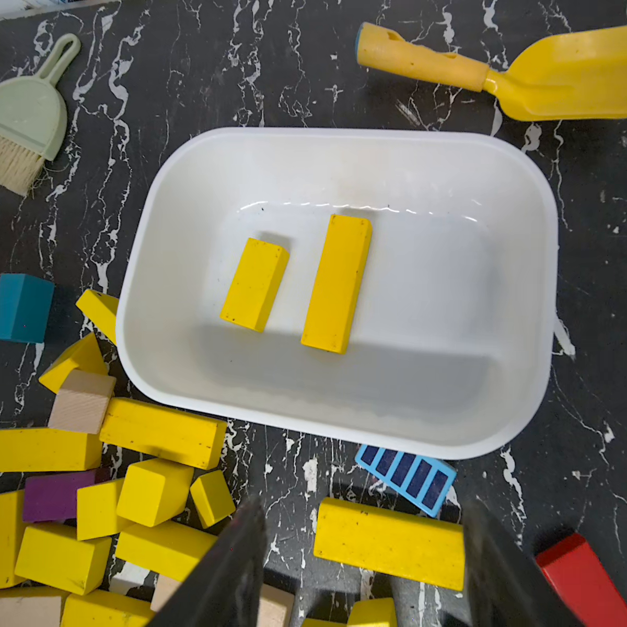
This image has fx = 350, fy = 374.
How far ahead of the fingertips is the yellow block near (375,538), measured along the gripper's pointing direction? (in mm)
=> about 72 millimeters
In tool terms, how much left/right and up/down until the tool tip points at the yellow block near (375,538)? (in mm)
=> right by 5 millimeters, then down by 118 millimeters
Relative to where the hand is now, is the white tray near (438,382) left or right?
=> right
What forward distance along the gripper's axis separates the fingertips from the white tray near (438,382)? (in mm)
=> about 129 millimeters
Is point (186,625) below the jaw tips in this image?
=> yes
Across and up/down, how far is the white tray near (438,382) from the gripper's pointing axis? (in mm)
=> right by 47 millimeters, then down by 52 millimeters
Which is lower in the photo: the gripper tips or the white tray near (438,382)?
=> the gripper tips
